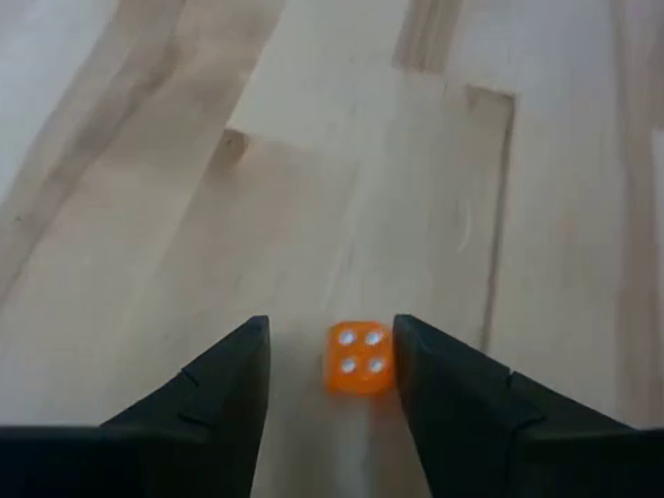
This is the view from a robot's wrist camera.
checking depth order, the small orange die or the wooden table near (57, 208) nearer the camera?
small orange die

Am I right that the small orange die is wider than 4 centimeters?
no

